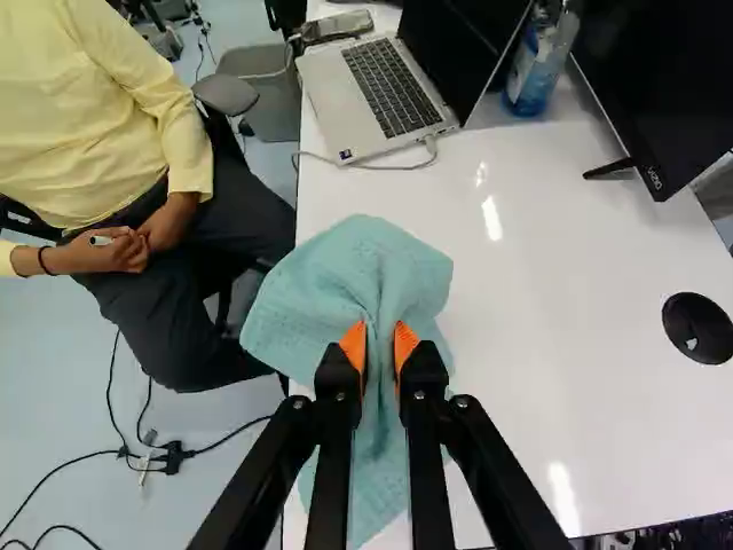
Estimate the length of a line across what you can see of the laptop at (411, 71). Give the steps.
True size ≈ 33.4 cm
Opposite edges: (313, 107), (518, 33)
Size in the image = √((518 − 313)² + (107 − 33)²) = 218 px
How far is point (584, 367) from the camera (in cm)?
30.8
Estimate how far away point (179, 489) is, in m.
0.96
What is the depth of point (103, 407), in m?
1.09
